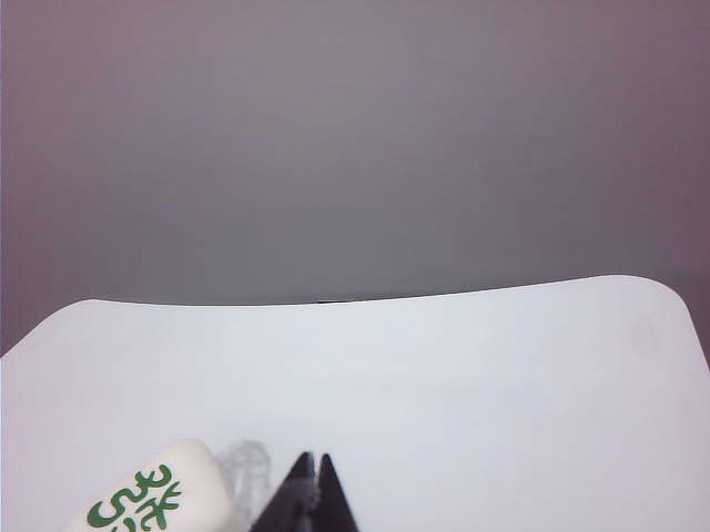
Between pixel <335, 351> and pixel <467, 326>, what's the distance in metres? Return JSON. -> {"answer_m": 0.122}
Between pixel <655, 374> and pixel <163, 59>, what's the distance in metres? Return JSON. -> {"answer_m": 0.781}
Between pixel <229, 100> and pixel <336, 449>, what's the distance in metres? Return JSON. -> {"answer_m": 0.613}
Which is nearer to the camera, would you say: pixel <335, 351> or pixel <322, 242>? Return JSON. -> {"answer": "pixel <335, 351>"}
